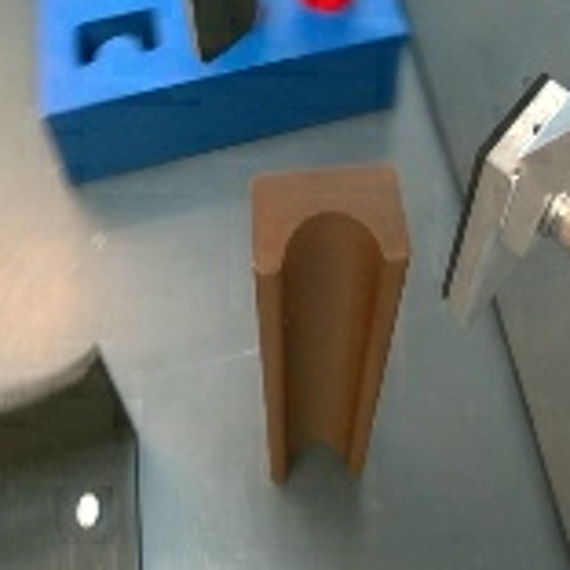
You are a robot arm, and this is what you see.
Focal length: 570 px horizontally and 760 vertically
- Depth of the point at (129, 429) from the viewer?
- ~29.5 cm.
- I want to know how far the point at (480, 115) is from the camera.
- ~35.7 cm.
- Checking: how far is the point at (549, 330) from my camera right now?
- ~29.8 cm.
- Measure the straight-line distance from the point at (129, 429) to the point at (327, 45).
- ~20.7 cm.
